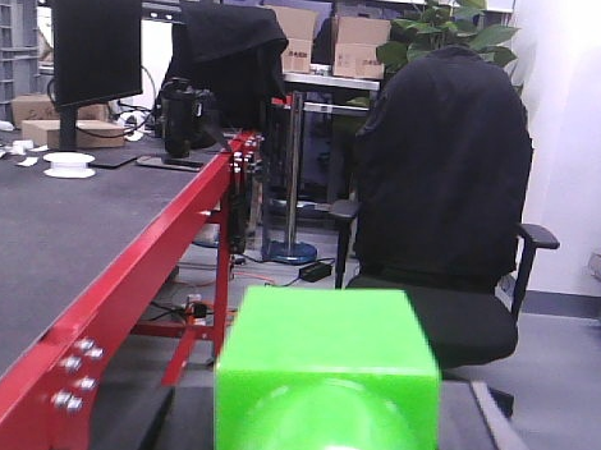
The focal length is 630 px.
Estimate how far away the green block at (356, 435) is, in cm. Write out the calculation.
Physical size ≈ 3.0 cm
Edge pixels: (216, 434), (436, 436)
Apparent size = √((436 - 216)² + (436 - 434)²) = 220 px
Depth = focal length × physical size / apparent size = 630 × 3.0 / 220 = 8.6 cm
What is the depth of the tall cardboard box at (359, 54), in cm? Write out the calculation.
Physical size ≈ 26.8 cm
Edge pixels: (358, 76), (363, 18)
Apparent size = √((363 - 358)² + (76 - 18)²) = 58 px
Depth = focal length × physical size / apparent size = 630 × 26.8 / 58 = 291.1 cm
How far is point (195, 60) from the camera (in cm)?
216.0
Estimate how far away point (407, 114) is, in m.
2.06
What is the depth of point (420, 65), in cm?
205.3
